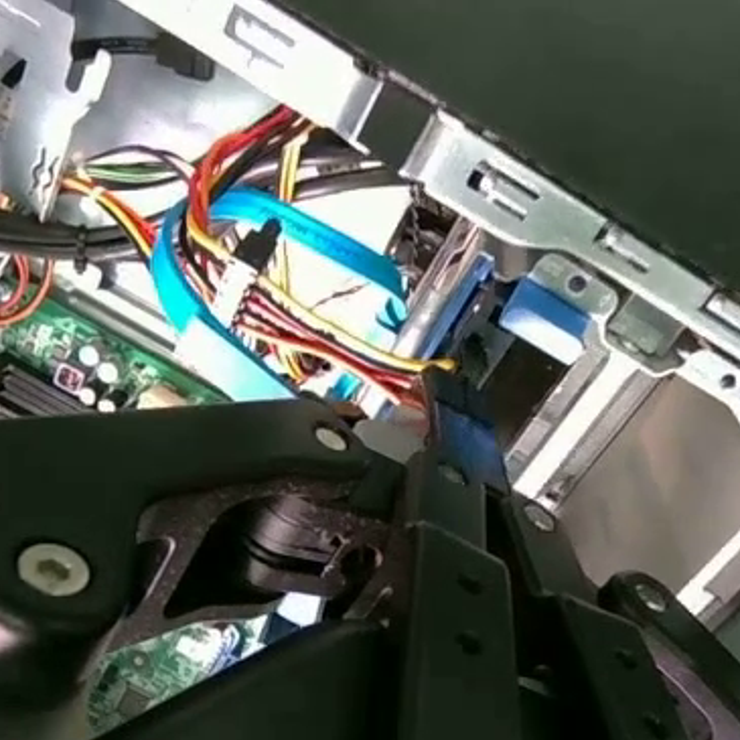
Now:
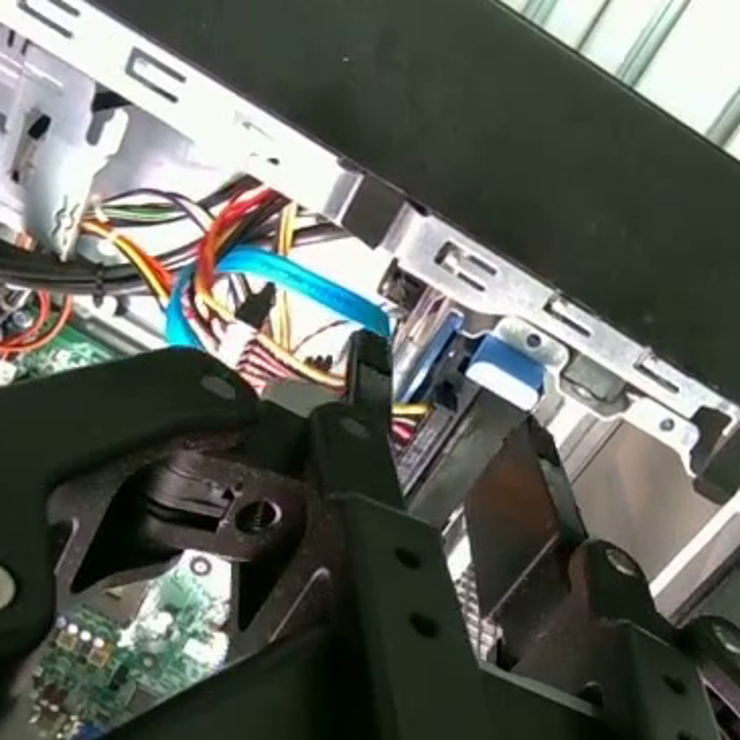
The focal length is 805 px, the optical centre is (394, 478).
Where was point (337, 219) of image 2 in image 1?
[353, 138]
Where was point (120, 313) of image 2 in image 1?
[106, 285]
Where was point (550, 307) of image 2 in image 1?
[601, 238]
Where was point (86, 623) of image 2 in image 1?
hidden
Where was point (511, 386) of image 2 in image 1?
[551, 335]
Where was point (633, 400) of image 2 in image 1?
[686, 356]
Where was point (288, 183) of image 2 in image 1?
[294, 90]
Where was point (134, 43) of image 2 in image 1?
out of view
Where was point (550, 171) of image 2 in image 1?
[608, 69]
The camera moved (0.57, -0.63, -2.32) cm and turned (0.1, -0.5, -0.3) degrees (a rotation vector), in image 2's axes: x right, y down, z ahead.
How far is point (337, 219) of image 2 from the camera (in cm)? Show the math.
In image 1: (353, 138)
Lens distortion: small
With the camera's turn undone = (353, 138) rotated by (-0.1, 0.5, 0.3) degrees = (362, 140)
Disparity in y = 140 - 219 = -79 px
Pixels from centre = 140 - 478 = -338 px
Depth = (focal length × move down - pixels from centre × move ahead) / disparity = (805 × (-0.63) - (-338) × (-2.32)) / (-79) = (-507.15 - 784.16) / (-79) = -1291.31 / (-79) = 16.3 cm
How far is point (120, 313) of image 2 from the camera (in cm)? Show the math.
In image 1: (106, 285)
Lens distortion: small
With the camera's turn undone = (106, 285) rotated by (-0.1, 0.5, 0.3) degrees = (115, 286)
Disparity in y = 286 - 313 = -27 px
Pixels from centre = 286 - 478 = -192 px
Depth = (focal length × move down - pixels from centre × move ahead) / disparity = (805 × (-0.63) - (-192) × (-2.32)) / (-27) = (-507.15 - 445.44) / (-27) = -952.59 / (-27) = 35.3 cm
